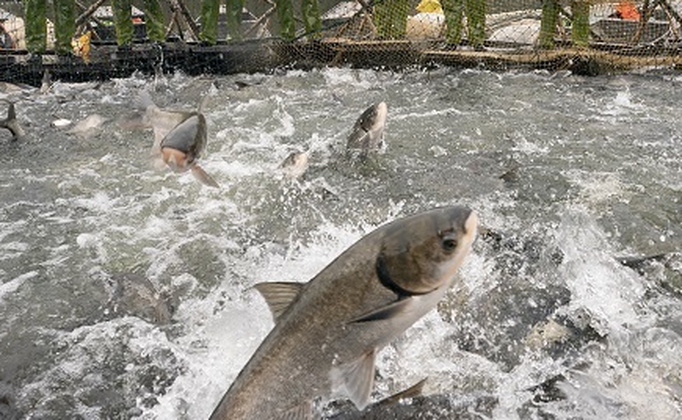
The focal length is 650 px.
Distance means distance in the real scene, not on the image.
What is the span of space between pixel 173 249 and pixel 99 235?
64 centimetres

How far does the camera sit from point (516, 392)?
323 cm

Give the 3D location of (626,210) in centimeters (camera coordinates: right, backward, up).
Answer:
(229, -500, -1)

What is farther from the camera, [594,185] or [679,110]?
[679,110]

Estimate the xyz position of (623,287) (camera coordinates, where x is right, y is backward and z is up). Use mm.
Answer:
(1779, -3959, -485)

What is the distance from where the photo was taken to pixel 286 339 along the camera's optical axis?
2.44 metres

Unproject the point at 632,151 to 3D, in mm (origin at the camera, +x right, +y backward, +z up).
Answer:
(2992, -6345, 601)

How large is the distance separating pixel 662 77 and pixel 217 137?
6.89 metres

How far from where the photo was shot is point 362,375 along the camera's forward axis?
246 cm

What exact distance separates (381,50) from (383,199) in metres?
5.64

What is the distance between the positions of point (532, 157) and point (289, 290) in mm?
4336

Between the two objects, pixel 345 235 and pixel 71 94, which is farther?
pixel 71 94

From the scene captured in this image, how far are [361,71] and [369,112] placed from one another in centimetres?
477

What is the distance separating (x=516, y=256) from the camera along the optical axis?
445cm

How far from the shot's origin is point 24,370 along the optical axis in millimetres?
3624

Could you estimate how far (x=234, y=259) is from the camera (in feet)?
15.5

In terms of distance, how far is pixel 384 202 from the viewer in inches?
216

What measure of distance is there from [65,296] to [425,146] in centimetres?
381

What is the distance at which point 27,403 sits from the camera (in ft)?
11.1

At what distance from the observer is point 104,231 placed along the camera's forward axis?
17.0ft

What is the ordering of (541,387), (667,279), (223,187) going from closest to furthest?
(541,387)
(667,279)
(223,187)

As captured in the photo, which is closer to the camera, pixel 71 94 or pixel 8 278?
pixel 8 278

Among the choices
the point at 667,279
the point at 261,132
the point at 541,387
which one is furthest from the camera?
the point at 261,132
